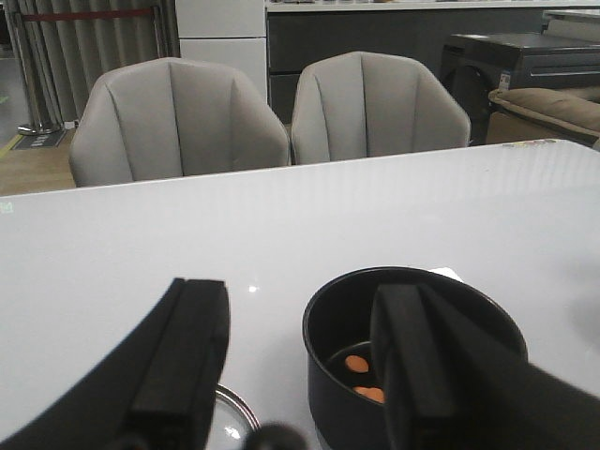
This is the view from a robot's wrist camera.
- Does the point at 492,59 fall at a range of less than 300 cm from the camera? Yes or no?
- yes
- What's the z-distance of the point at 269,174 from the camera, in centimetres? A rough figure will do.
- roughly 88 cm
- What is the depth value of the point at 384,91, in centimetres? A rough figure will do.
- roughly 124 cm
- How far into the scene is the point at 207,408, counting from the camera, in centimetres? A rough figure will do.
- roughly 9 cm
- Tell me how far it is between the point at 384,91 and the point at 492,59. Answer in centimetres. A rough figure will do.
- roughly 106 cm
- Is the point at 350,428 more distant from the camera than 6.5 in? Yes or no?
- yes
